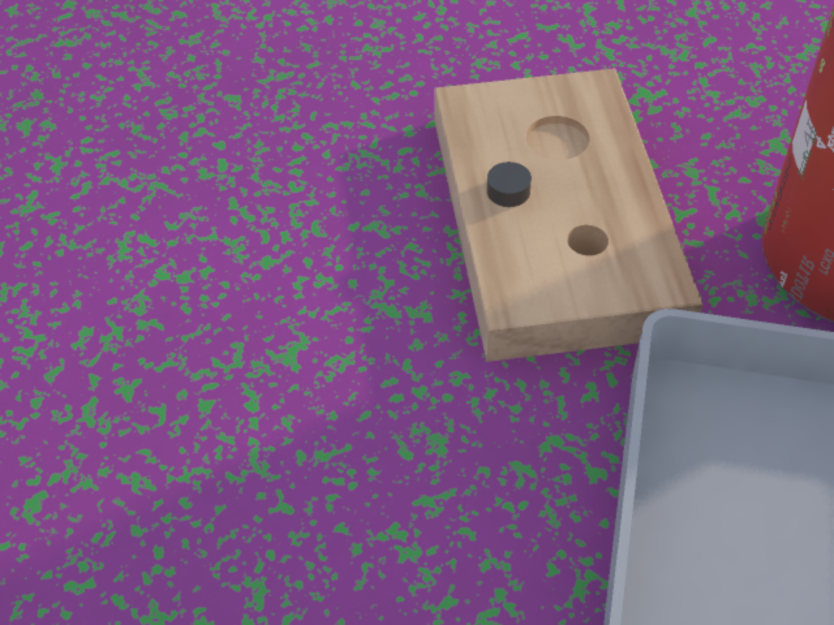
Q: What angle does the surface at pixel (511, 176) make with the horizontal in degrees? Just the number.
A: 0
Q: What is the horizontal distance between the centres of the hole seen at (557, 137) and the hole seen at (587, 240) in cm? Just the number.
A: 4.7
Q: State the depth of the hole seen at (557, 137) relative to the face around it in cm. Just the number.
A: 0.4
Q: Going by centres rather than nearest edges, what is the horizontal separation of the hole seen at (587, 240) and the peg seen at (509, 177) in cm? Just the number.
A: 3.2
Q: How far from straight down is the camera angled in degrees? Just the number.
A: 38
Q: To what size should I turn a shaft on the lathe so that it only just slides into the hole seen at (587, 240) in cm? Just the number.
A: 1.3
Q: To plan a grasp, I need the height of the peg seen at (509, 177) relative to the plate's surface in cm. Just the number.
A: 0.7
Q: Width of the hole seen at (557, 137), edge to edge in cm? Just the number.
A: 2.2
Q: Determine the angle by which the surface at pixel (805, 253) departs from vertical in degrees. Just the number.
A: 0
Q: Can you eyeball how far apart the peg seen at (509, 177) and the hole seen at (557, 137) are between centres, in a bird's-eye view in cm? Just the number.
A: 3.1
